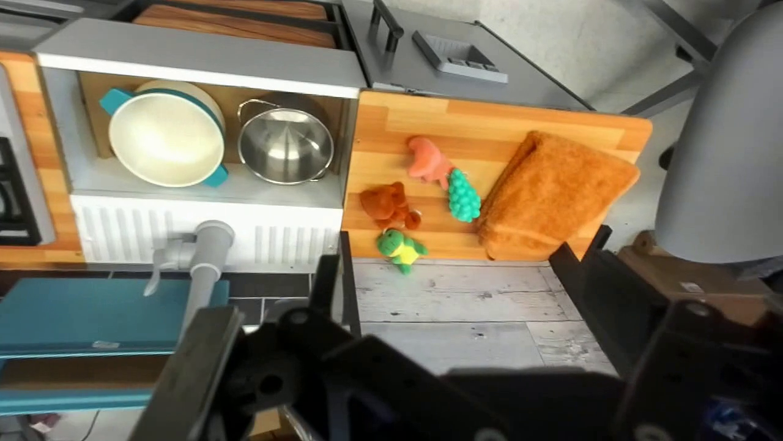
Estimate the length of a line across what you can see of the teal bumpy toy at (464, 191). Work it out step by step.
Physical span ≈ 6.1 cm
Opposite edges: (464, 174), (464, 222)
Span in pixels = 222 − 174 = 48 px
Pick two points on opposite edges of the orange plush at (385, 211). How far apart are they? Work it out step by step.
Physical span ≈ 4.7 cm
Opposite edges: (373, 218), (406, 201)
Span in pixels = √((406 − 373)² + (218 − 201)²) = 37 px
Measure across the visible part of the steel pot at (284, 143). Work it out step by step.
Physical span ≈ 11.8 cm
Opposite edges: (238, 138), (332, 138)
Span in pixels = 332 − 238 = 94 px
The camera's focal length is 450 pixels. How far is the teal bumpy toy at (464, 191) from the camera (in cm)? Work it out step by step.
Depth = focal length × physical span / span in pixels = 450 × 6.1 / 48 = 57.2 cm
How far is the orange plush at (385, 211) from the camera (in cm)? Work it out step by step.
Depth = focal length × physical span / span in pixels = 450 × 4.7 / 37 = 57.2 cm
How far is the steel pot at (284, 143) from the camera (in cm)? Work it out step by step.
Depth = focal length × physical span / span in pixels = 450 × 11.8 / 94 = 56.5 cm
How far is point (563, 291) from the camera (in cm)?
65.2
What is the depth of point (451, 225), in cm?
63.2
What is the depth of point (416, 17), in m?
0.91
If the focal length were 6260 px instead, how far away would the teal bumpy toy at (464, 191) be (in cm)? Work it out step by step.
Depth = focal length × physical span / span in pixels = 6260 × 6.1 / 48 = 795.5 cm
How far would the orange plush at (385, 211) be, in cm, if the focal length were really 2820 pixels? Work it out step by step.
Depth = focal length × physical span / span in pixels = 2820 × 4.7 / 37 = 358.2 cm
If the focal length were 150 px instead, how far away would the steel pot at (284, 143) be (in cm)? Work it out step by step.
Depth = focal length × physical span / span in pixels = 150 × 11.8 / 94 = 18.8 cm
